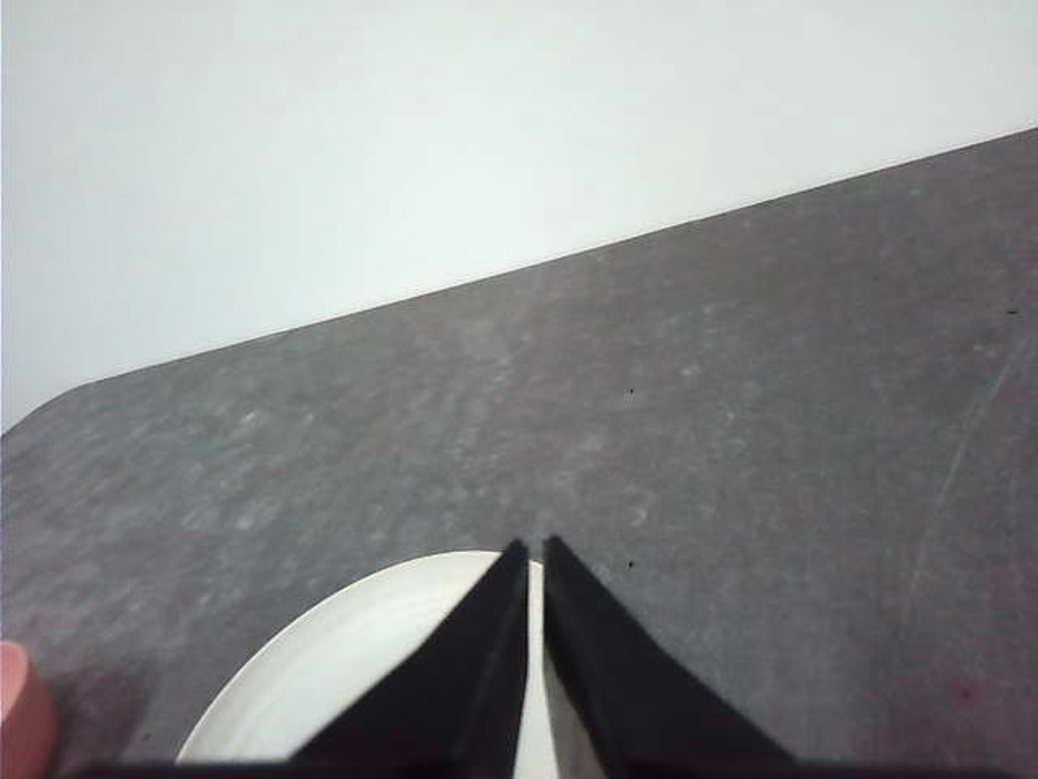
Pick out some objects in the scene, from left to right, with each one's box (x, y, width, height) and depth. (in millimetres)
- pink cup: [0, 641, 55, 138]; 345 mm
- white plate: [178, 552, 380, 227]; 362 mm

